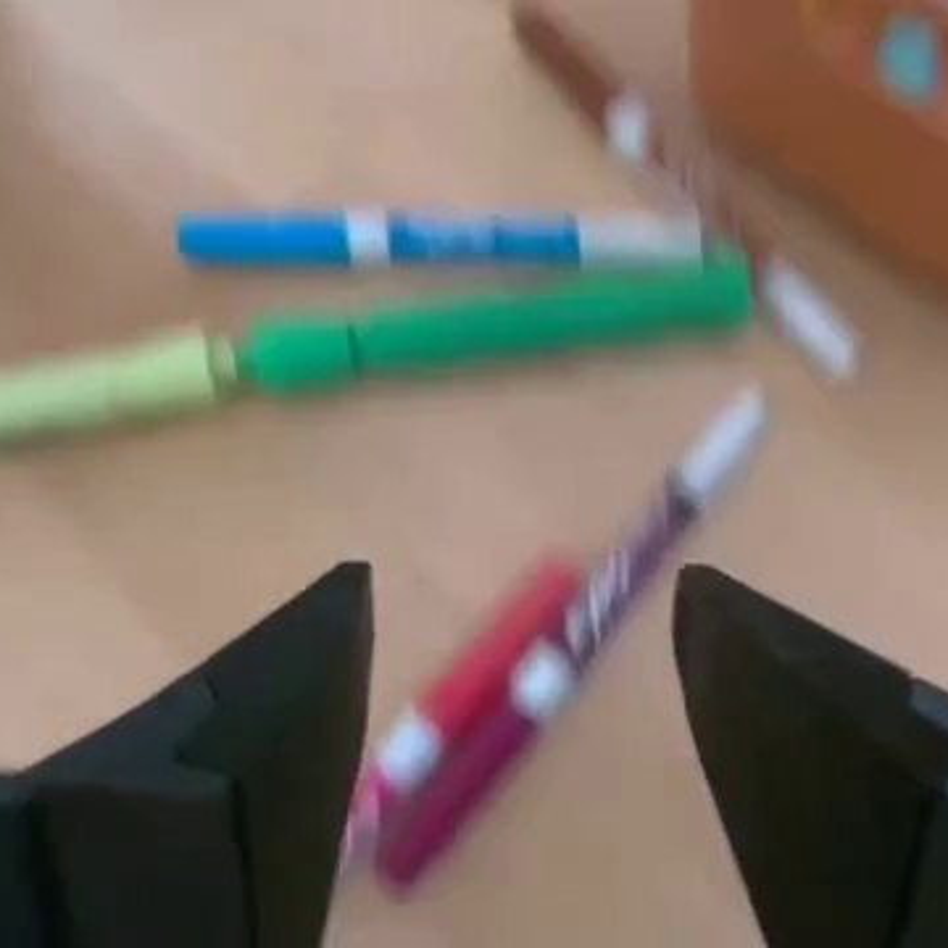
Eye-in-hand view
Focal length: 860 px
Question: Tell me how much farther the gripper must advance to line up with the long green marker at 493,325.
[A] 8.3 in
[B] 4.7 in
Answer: [B] 4.7 in

